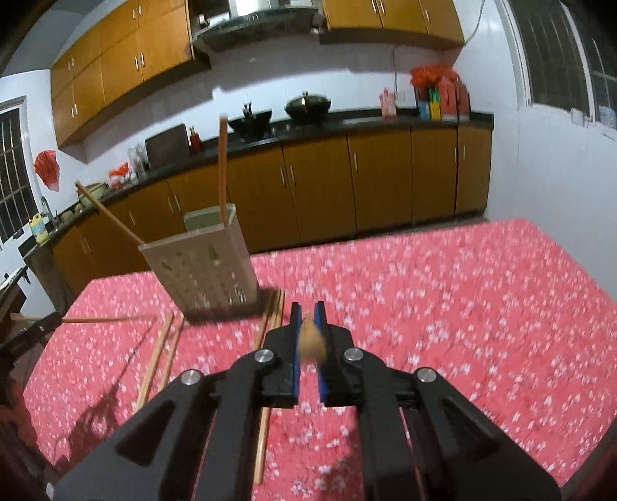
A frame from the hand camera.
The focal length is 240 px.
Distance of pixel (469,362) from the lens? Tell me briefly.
Around 0.20 metres.
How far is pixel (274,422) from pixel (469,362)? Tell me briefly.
Best guess: 0.22 metres.
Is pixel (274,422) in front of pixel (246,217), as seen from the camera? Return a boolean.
true
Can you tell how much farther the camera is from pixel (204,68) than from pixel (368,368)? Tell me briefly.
1.22 metres, approximately.
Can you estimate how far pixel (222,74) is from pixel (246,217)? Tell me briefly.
Estimated: 1.22 metres.
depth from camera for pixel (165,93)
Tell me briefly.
About 1.40 metres from the camera.
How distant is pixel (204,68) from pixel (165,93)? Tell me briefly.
About 0.43 metres, straight-line.
